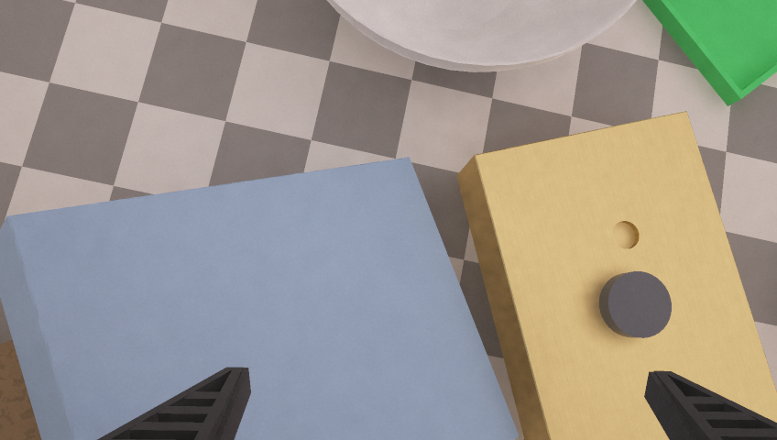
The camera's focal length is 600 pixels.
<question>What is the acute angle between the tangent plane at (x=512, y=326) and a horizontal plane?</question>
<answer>90 deg.</answer>
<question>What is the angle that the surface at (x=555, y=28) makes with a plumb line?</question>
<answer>41 deg.</answer>
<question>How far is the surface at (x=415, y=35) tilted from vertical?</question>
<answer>49 deg.</answer>
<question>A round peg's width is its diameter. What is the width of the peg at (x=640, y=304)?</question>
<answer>3 cm.</answer>
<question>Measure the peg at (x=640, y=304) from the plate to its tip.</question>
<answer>1 cm.</answer>
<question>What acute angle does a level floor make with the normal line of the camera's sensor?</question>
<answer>79 deg.</answer>
